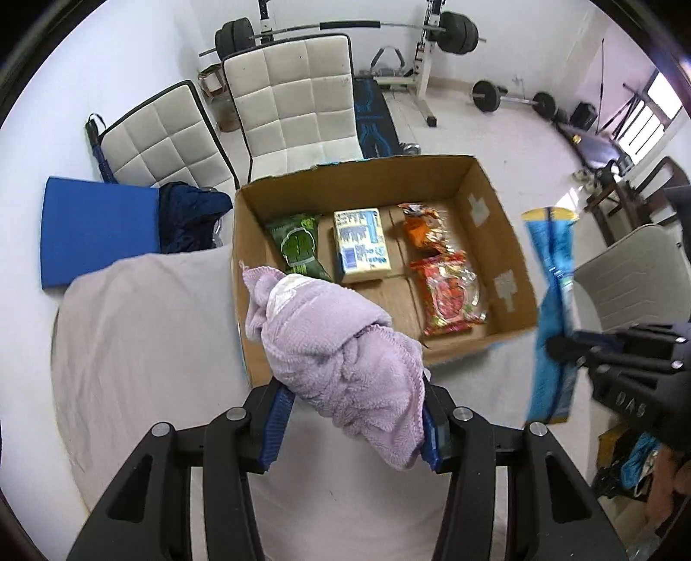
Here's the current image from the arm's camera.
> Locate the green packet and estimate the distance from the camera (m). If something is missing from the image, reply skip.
(299, 247), 0.339 meters
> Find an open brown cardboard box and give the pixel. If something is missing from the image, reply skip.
(496, 241)
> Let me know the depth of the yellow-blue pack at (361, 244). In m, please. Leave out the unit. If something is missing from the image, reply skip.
0.337
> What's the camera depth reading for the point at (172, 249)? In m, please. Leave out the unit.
0.662
